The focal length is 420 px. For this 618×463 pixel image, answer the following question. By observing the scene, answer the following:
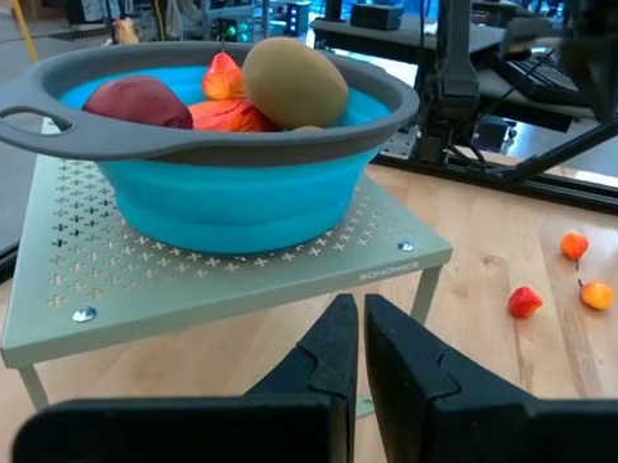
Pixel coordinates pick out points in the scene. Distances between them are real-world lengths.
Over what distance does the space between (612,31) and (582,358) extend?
30.0 centimetres

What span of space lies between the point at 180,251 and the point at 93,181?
102 mm

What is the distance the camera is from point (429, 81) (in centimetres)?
65.5

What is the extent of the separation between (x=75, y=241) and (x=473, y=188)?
2.003 feet

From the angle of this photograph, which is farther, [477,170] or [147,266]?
[477,170]

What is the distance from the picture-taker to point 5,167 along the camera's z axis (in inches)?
94.48

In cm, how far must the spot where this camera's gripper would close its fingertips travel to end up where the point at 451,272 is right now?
40.6

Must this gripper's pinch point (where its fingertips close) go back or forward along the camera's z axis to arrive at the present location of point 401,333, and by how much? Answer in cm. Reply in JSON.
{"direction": "back", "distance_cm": 2.9}

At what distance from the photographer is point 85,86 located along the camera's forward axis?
0.24 m

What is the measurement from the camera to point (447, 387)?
0.06m

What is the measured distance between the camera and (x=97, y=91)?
7.16 inches

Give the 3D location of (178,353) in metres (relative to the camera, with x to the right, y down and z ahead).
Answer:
(-0.111, 0.104, 0.356)

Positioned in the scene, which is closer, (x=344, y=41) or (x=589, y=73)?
(x=589, y=73)

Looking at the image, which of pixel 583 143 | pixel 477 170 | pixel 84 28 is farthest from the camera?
pixel 84 28

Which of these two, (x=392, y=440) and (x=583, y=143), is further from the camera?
(x=583, y=143)

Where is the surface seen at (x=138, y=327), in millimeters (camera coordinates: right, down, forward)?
(-74, 42, 182)

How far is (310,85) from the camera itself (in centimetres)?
25.2

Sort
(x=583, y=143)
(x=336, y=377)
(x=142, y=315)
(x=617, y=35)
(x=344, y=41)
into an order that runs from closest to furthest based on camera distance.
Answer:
(x=336, y=377), (x=142, y=315), (x=617, y=35), (x=583, y=143), (x=344, y=41)

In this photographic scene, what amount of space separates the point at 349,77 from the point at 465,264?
0.30 m

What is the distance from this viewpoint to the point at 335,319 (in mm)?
88

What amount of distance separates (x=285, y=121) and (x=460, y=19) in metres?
0.50

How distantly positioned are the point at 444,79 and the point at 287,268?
1.728 ft

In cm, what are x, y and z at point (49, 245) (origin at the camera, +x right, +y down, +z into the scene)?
(-13.4, 0.7, 21.7)

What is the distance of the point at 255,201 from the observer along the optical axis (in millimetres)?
180

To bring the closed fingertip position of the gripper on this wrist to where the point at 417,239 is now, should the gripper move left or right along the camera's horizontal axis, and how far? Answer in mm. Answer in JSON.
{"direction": "right", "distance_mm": 54}

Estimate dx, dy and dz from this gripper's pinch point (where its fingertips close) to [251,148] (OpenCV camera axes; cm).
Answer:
(-3.3, -5.1, 4.4)

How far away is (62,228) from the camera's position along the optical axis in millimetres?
233
